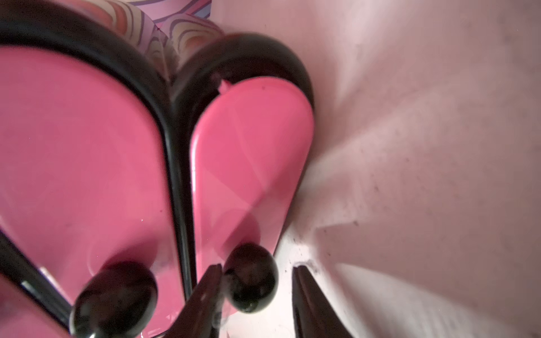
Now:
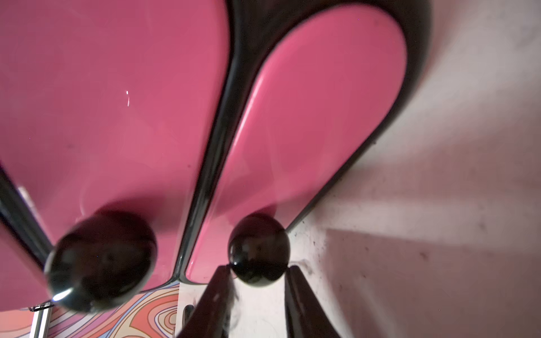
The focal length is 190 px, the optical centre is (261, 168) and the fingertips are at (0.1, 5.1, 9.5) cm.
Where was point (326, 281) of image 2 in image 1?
[329, 274]
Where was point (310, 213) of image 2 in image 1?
[290, 225]
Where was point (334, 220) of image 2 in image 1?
[314, 222]
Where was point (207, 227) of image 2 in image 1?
[200, 259]
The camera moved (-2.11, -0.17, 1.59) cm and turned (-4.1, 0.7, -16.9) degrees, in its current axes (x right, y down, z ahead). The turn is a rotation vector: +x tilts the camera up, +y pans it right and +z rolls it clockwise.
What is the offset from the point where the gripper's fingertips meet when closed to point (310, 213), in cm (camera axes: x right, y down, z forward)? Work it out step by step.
In image 1: (290, 225)
Lens distortion: small
With the camera's turn undone = (290, 225) rotated by (4.1, -0.7, 16.9) degrees = (272, 216)
Parallax in x = 272 - 310 = -38 px
Pixels from centre = 272 - 261 = 11 px
Depth = (focal length * move right - pixels from centre * move ahead) / parallax = (190 * (-2.11) - 11 * 1.59) / (-38) = (-400.9 - 17.49) / (-38) = -418.39 / (-38) = 11.0 cm
Right of the camera ~ 2.8 cm
Down from the camera ~ 2.4 cm
From the fingertips = (right, down, depth) - fingertips = (2.8, 2.4, 11.0) - (0.1, 5.1, 9.5) = (2.7, -2.7, 1.5) cm
Between the fingers? no
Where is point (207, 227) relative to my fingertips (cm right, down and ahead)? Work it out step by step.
In image 1: (200, 259)
Lens distortion: small
With the camera's turn undone = (200, 259) rotated by (4.1, -0.7, 16.9) degrees = (178, 222)
Parallax in x = 178 - 207 = -29 px
Pixels from centre = 178 - 261 = -83 px
Depth = (focal length * move right - pixels from centre * move ahead) / parallax = (190 * (-2.11) - (-83) * 1.59) / (-29) = (-400.9 - (-131.97)) / (-29) = -268.93 / (-29) = 9.3 cm
Right of the camera ~ -2.6 cm
Down from the camera ~ 2.7 cm
From the fingertips = (right, down, depth) - fingertips = (-2.6, 2.7, 9.3) - (0.1, 5.1, 9.5) = (-2.7, -2.4, -0.2) cm
Between the fingers? no
